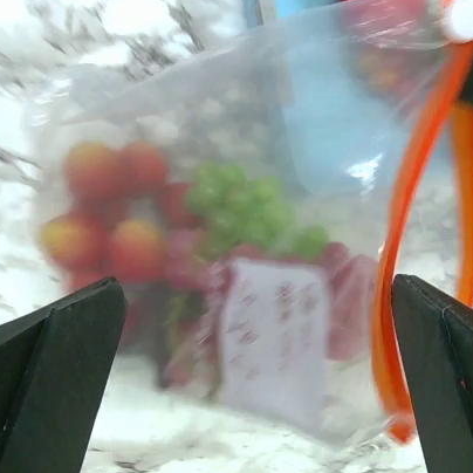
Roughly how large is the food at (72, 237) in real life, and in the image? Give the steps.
True span ≈ 4.1 cm
Edges: (72, 213), (72, 269)
Span in pixels = 269 - 213 = 56 px
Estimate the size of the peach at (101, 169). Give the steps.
True span ≈ 4.5 cm
Edges: (65, 175), (123, 167)
Span in pixels = sqrt((123 - 65)^2 + (175 - 167)^2) = 59 px
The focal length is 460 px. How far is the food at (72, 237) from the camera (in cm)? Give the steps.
Depth = focal length * true span / span in pixels = 460 * 4.1 / 56 = 33.7 cm
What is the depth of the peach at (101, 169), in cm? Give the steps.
Depth = focal length * true span / span in pixels = 460 * 4.5 / 59 = 35.1 cm
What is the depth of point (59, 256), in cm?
33.6
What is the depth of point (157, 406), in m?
0.351
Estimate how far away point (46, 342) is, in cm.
9.8
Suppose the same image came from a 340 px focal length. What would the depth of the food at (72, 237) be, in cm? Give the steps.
Depth = focal length * true span / span in pixels = 340 * 4.1 / 56 = 24.9 cm
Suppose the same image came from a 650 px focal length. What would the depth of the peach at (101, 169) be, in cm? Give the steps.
Depth = focal length * true span / span in pixels = 650 * 4.5 / 59 = 49.6 cm
